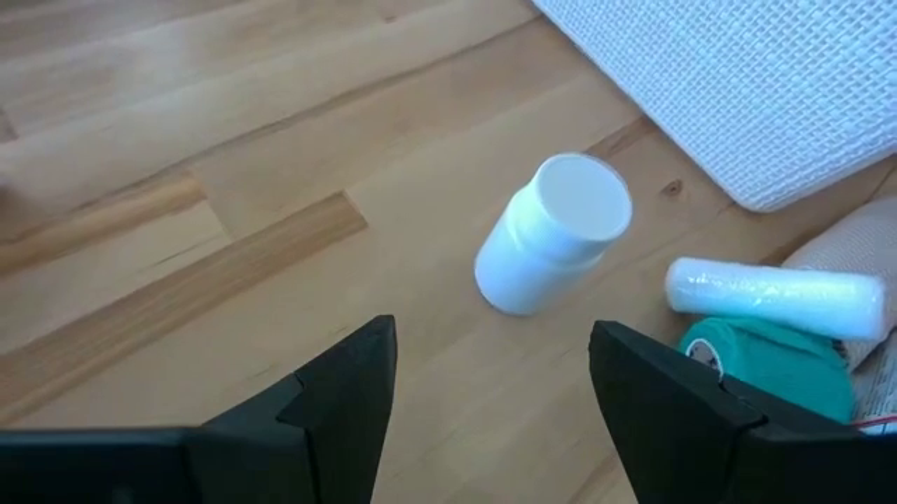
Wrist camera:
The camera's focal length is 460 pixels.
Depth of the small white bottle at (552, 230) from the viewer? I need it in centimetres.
Roughly 14.7 centimetres

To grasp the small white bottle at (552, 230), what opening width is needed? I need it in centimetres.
Roughly 3.7 centimetres

